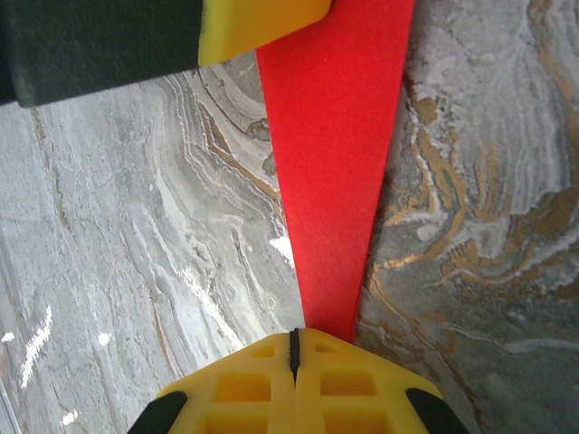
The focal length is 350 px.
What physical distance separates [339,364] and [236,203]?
0.06m

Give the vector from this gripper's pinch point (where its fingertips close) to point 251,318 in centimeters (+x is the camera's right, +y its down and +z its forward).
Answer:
(-1.3, -0.4, 1.5)

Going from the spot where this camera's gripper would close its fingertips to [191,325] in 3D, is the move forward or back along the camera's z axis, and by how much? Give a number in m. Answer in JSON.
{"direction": "forward", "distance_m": 0.032}

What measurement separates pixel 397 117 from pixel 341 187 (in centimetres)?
2.0

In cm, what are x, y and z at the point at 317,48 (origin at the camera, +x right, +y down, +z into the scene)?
(0.7, -4.1, 8.6)

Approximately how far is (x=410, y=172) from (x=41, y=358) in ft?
0.78

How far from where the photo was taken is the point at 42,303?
0.20 metres

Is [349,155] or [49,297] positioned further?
[49,297]

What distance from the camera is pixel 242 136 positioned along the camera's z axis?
0.11 metres

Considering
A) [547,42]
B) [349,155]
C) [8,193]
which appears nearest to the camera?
[547,42]

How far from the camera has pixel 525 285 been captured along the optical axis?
6.7 cm

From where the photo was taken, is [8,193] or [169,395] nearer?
[169,395]

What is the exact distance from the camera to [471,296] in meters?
0.07

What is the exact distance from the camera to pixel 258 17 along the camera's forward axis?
67 millimetres

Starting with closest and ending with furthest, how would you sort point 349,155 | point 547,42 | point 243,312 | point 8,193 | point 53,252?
point 547,42, point 349,155, point 243,312, point 53,252, point 8,193

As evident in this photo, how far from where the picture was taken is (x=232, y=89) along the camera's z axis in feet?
0.35

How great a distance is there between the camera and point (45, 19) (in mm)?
56

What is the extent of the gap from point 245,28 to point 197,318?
0.309 feet

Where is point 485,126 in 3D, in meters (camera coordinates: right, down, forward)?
(0.039, -0.018, 0.069)

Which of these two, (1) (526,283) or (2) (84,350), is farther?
(2) (84,350)

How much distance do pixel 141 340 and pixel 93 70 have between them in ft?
0.38

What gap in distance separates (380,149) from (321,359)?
48 mm

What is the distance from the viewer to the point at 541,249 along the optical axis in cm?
6.5

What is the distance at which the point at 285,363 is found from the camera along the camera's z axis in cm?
7.3

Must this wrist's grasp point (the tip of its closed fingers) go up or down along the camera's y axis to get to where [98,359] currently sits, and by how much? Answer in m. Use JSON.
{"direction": "down", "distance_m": 0.033}

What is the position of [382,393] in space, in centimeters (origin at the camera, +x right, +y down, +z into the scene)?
(1.6, 3.1, 6.2)

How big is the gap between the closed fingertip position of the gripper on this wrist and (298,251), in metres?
0.03
